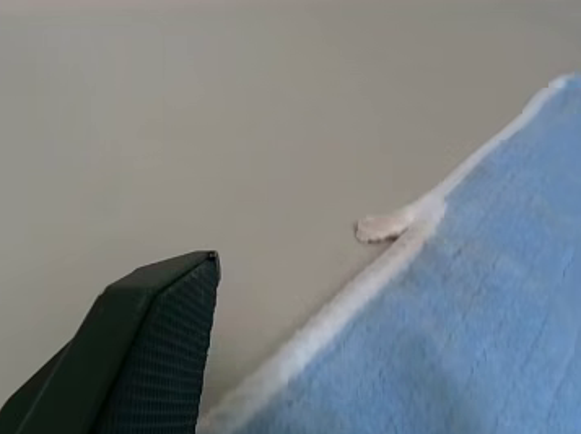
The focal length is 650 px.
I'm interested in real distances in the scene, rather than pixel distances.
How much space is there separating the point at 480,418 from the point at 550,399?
0.086ft

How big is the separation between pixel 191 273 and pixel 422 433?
3.73 inches

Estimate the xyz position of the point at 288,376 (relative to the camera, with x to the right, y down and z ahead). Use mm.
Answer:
(0, 40, 163)

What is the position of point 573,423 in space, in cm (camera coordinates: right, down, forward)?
(7.9, 5.8, 17.3)

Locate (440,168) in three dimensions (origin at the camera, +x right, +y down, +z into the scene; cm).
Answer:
(6.5, -2.1, 27.6)

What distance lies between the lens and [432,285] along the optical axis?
201 millimetres

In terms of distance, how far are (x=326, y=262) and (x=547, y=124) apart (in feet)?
0.524

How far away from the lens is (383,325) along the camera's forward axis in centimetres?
18.4

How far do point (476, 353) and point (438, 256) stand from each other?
0.041 meters

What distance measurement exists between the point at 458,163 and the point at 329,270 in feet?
0.342

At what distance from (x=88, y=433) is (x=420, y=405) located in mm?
121

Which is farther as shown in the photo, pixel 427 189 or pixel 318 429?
pixel 427 189

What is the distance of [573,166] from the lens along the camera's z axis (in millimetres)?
283

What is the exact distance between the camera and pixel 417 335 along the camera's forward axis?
0.184 m

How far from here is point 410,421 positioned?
0.530 ft

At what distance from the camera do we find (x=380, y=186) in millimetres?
255

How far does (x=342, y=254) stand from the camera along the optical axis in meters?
0.217

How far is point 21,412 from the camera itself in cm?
6.5

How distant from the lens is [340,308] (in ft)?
0.612
